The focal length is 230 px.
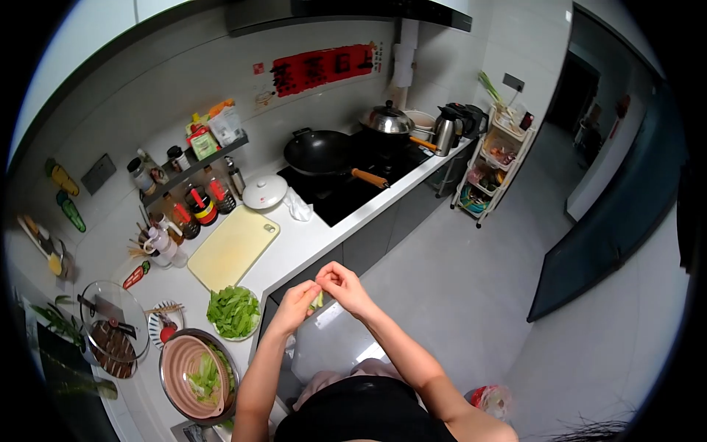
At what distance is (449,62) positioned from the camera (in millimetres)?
1069

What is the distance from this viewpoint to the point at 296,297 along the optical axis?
401 mm

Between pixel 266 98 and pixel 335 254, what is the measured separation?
74.8 centimetres

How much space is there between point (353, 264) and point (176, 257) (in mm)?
935

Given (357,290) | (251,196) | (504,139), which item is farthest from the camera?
(504,139)

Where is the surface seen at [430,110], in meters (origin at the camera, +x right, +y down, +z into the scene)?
(0.570, -0.744, 1.380)

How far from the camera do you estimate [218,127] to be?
66.6 centimetres

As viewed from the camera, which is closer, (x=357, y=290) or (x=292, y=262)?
(x=357, y=290)

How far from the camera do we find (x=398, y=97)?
1.320m

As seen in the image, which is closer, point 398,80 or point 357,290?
point 357,290

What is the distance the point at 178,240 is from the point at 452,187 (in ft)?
6.927

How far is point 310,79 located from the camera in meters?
0.918

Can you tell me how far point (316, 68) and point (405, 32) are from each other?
24.48 inches

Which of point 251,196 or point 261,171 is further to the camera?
point 261,171

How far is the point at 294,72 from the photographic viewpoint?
2.710ft

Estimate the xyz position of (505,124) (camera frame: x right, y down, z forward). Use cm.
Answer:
(111.0, -66.1, 121.7)

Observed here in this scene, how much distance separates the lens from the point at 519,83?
109.9cm

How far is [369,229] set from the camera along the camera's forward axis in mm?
1096

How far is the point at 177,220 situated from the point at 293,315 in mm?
753

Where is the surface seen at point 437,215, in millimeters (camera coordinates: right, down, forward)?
(775, -23, 1888)

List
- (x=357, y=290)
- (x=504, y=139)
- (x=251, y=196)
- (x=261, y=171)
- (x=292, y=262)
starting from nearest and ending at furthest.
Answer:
(x=357, y=290)
(x=292, y=262)
(x=251, y=196)
(x=261, y=171)
(x=504, y=139)

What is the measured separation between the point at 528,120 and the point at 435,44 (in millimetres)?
891

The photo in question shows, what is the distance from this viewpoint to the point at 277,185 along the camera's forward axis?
92.3cm
